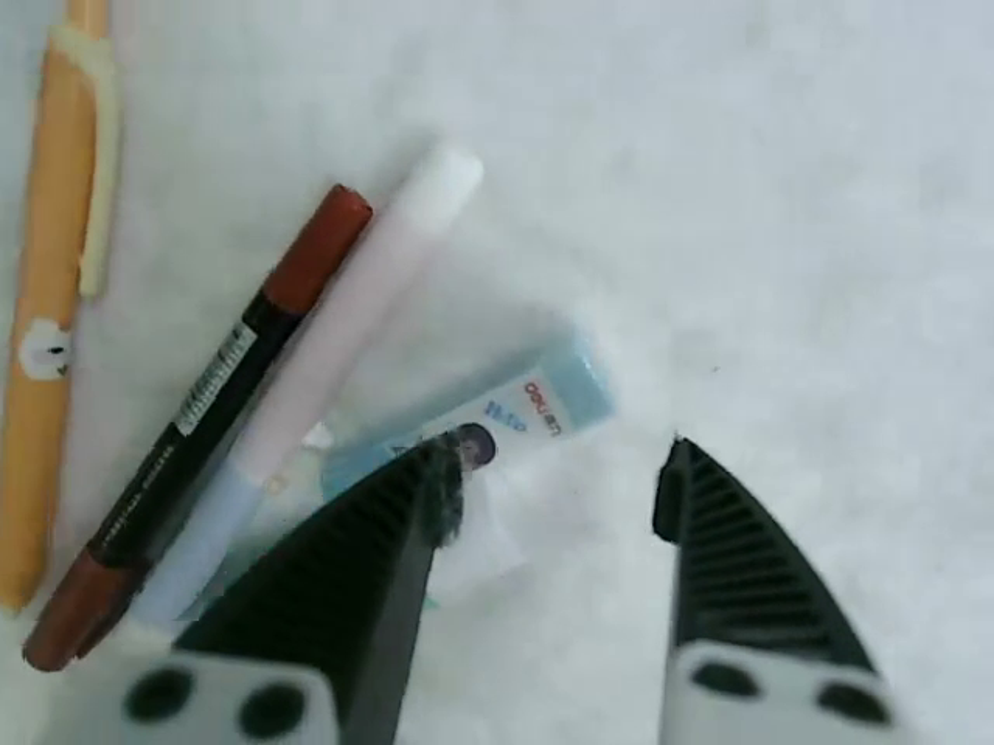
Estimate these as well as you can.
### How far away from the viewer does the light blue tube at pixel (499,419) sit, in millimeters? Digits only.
159

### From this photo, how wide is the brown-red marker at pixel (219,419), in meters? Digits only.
0.016

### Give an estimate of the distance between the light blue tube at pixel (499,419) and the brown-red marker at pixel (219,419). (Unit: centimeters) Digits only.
6.4

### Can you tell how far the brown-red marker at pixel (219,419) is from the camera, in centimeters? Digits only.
16.2

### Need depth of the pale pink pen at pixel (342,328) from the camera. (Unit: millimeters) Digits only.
156

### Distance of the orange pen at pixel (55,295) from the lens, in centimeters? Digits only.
15.8

